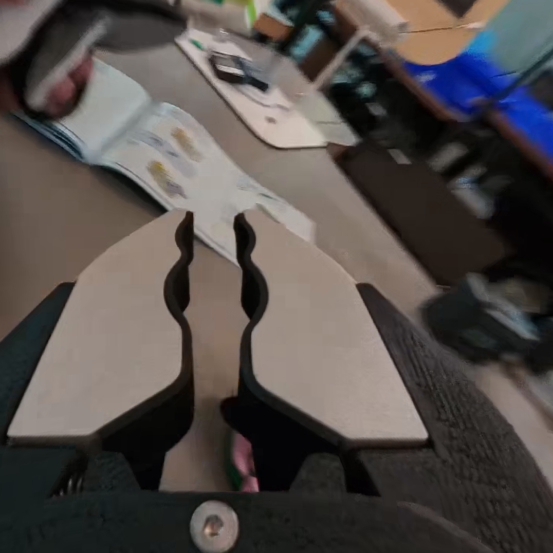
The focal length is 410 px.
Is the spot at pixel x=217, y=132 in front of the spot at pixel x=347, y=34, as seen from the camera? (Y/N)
Y.

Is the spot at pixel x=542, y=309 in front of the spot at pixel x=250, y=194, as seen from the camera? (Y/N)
N.

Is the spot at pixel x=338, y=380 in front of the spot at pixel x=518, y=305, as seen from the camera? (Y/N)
Y.

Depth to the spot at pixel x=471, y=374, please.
17.3in.

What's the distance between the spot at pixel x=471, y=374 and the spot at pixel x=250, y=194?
10.8in.

